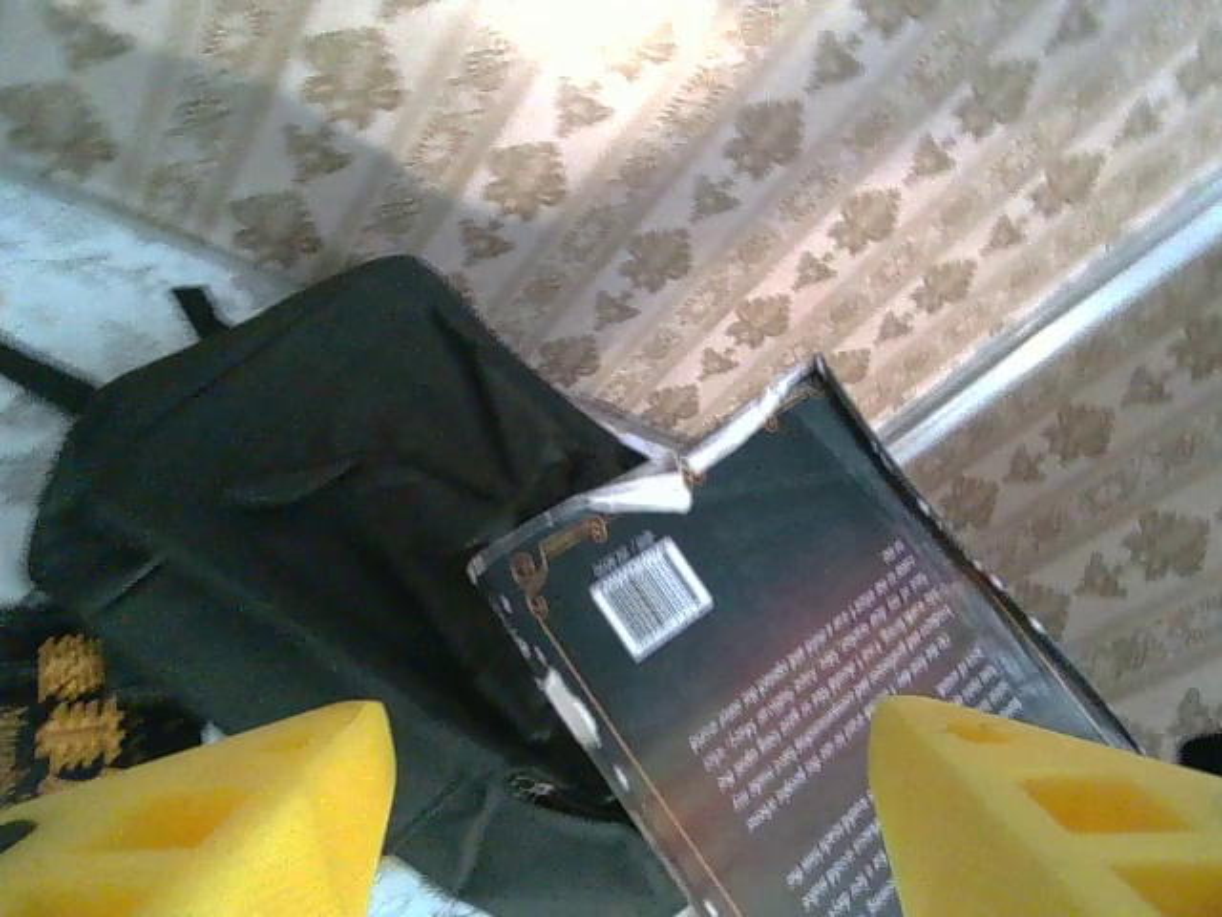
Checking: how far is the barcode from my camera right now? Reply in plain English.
The camera is separated from the barcode by 213 millimeters.
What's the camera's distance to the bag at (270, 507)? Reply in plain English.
Looking through the camera, the bag at (270, 507) is about 311 millimeters away.
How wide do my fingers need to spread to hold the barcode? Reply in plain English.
For the barcode, the width is 29 millimeters.
